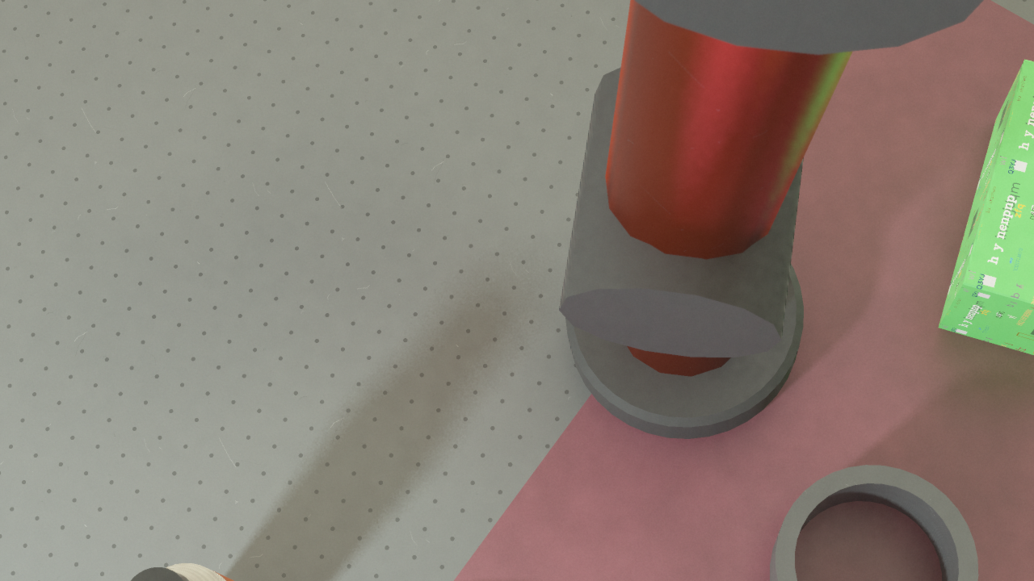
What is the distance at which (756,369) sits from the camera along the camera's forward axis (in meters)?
0.774

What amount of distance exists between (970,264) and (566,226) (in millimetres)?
219

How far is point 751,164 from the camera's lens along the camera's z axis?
510mm

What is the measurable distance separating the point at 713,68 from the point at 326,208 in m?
0.449

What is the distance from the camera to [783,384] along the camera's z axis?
802 millimetres

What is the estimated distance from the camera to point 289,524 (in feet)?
2.656

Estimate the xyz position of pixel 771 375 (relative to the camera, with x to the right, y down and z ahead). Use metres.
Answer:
(0.128, 0.043, 0.773)

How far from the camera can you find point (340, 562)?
80.1 centimetres

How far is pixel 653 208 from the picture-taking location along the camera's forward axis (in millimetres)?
570

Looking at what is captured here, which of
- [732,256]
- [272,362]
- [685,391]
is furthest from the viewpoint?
[272,362]

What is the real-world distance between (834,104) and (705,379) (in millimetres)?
185

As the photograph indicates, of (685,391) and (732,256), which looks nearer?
(732,256)

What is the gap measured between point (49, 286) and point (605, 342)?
0.318m

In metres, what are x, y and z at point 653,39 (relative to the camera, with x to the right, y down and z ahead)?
(0.041, -0.075, 0.461)

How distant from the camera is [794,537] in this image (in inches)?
28.90

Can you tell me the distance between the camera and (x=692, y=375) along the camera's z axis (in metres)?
0.775

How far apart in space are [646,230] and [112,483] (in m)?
0.375

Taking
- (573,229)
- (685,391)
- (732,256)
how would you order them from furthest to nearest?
(685,391) > (573,229) > (732,256)

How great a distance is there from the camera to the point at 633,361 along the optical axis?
0.782m

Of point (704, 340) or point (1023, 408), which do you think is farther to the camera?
point (1023, 408)

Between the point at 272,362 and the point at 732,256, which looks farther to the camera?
the point at 272,362

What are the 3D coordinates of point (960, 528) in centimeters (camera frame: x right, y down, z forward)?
(20.9, 11.3, 72.8)

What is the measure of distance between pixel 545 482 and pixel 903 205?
244 millimetres
